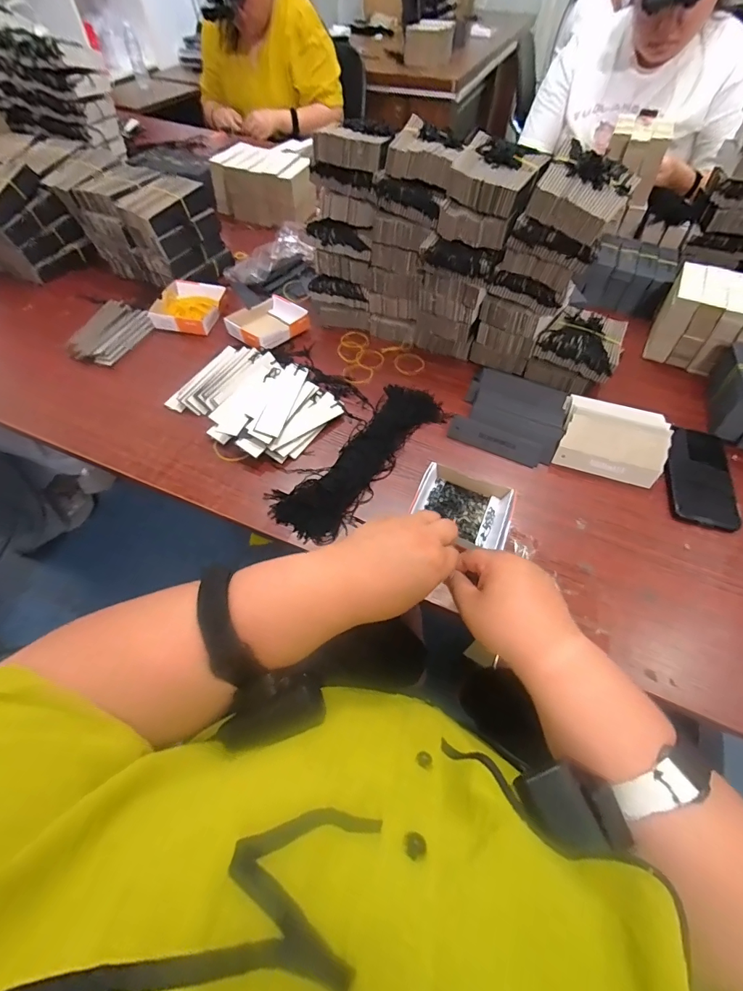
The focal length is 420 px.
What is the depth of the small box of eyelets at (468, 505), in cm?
52.1
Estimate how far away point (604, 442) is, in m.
0.558
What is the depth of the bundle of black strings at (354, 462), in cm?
57.5
